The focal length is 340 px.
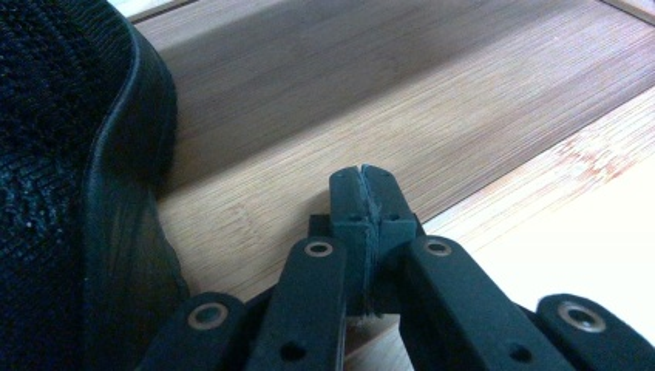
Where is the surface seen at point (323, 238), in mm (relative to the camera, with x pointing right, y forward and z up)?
(-1, 76, -12)

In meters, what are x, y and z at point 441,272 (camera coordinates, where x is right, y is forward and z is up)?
(0.022, 0.064, -0.017)

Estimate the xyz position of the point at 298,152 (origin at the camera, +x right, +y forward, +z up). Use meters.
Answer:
(-0.012, 0.136, 0.014)

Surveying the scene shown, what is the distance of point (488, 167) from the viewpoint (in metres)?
0.12

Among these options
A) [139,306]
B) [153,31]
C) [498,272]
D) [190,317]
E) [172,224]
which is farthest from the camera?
[153,31]

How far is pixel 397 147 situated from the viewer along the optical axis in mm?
132

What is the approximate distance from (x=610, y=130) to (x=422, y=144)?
0.07 metres

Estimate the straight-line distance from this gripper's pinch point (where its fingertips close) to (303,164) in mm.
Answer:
31

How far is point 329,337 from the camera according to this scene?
5.0cm

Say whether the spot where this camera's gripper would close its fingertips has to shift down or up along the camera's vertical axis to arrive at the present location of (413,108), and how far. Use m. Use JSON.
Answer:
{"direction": "up", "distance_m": 0.040}

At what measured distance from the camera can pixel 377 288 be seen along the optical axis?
8.1 centimetres

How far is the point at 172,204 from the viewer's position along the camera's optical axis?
0.424 ft

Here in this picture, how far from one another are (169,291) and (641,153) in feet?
0.54

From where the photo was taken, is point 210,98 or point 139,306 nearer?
point 139,306

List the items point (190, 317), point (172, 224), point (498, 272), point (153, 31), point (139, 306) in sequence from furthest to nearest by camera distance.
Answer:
point (153, 31)
point (172, 224)
point (498, 272)
point (139, 306)
point (190, 317)

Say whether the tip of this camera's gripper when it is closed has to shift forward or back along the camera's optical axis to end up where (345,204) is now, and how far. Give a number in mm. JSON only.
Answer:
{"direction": "back", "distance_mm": 31}

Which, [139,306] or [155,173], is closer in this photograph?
[139,306]

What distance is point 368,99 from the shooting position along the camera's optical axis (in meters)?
0.15

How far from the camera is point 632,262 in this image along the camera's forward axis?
0.10 m

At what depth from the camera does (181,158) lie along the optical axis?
141 mm

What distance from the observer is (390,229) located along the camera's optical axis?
0.250 ft

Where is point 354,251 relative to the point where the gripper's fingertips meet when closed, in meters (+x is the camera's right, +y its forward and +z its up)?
(-0.003, -0.035, -0.008)

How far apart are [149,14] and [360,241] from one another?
20.4 centimetres

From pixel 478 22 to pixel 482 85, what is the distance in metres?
0.04

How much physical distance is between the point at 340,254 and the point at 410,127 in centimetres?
8.2

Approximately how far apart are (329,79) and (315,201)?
2.54 inches

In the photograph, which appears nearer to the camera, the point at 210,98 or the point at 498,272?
the point at 498,272
